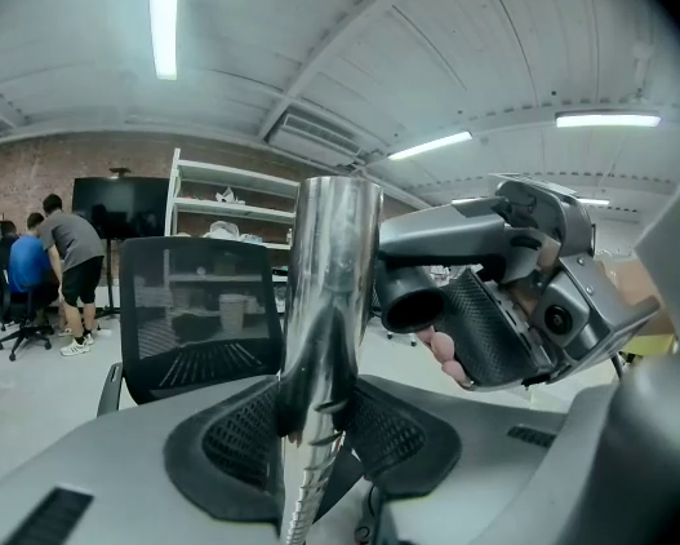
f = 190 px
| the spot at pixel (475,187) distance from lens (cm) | 396.4 |
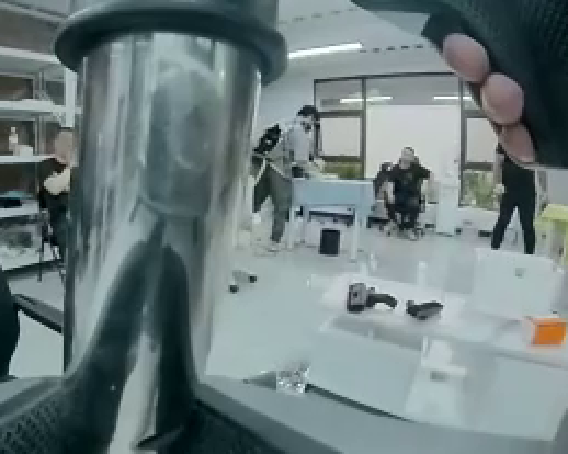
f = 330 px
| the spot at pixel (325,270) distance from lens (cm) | 356.9 |
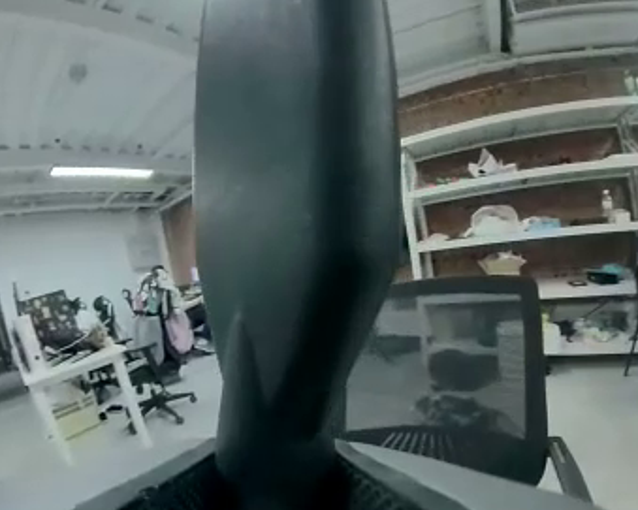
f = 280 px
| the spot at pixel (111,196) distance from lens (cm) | 434.6 |
